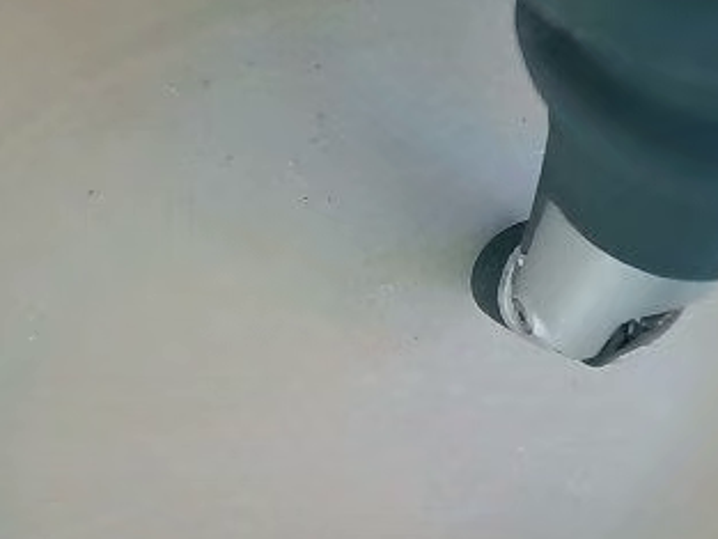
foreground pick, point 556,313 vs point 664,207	Point 664,207
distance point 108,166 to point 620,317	79 mm
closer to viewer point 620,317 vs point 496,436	Point 620,317
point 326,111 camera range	109 mm
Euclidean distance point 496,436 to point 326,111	89 mm
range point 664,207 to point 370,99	48 mm
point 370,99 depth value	108 mm
